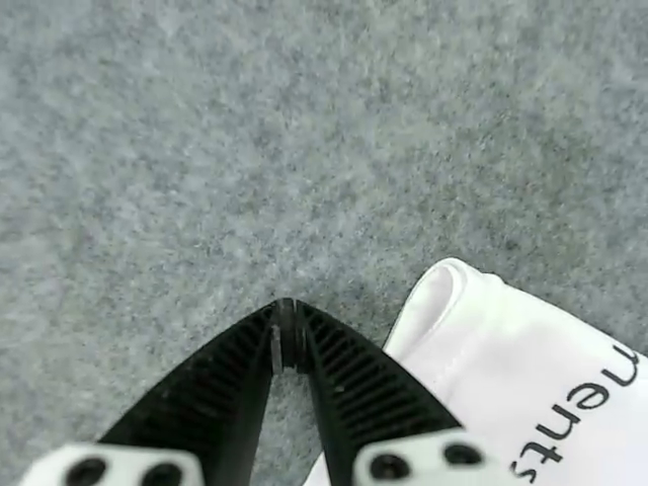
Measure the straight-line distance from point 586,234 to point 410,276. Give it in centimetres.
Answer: I get 6.2 centimetres.
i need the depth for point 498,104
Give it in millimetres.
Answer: About 144 millimetres.
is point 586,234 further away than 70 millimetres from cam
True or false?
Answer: true
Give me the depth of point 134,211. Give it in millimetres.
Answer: Estimated at 132 millimetres.
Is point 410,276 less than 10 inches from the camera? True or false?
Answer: true
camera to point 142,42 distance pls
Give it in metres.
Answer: Point 142,42 sits about 0.128 metres away.
